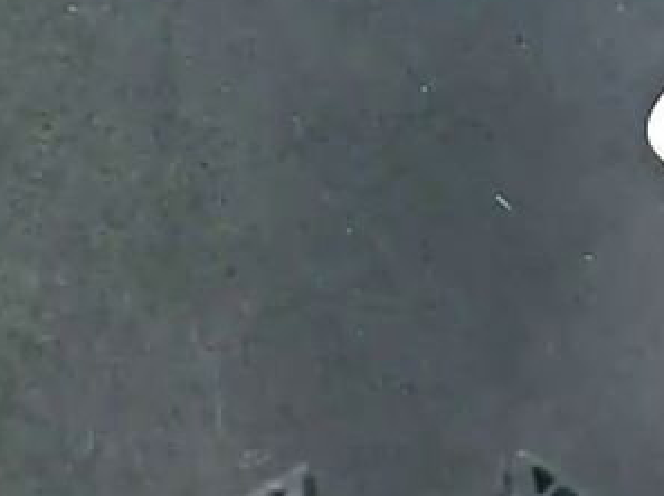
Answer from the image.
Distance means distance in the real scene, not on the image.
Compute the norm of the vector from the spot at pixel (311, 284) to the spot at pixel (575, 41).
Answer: about 72 millimeters
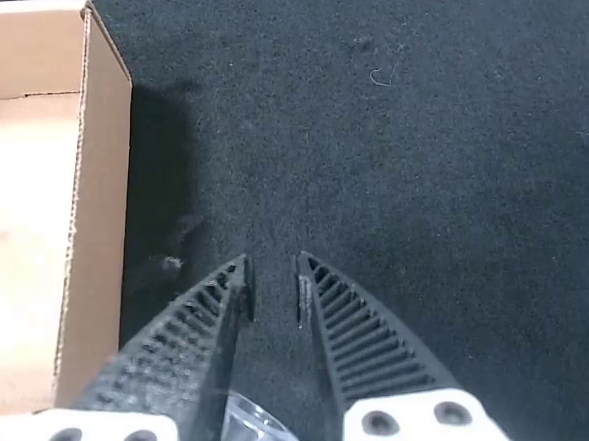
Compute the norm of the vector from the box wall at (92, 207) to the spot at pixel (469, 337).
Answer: about 148 millimeters
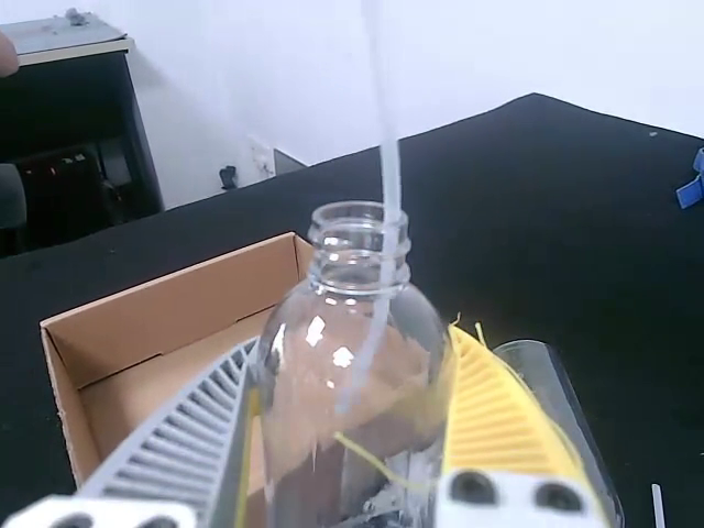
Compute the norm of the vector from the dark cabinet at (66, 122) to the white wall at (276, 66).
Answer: about 661 millimeters
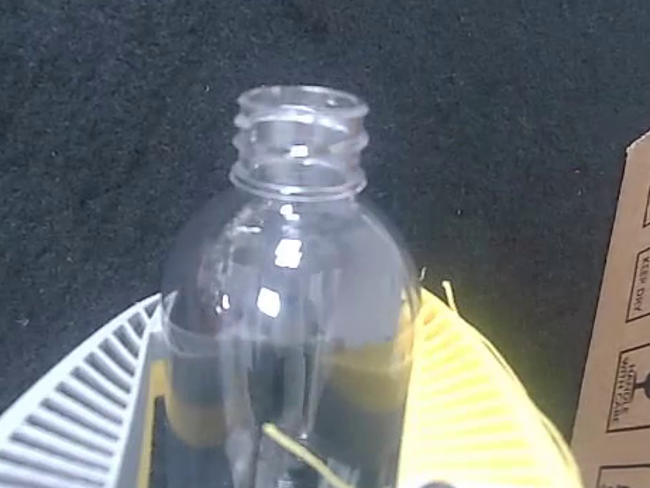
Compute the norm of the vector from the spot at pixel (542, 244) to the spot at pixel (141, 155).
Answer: about 124 millimeters
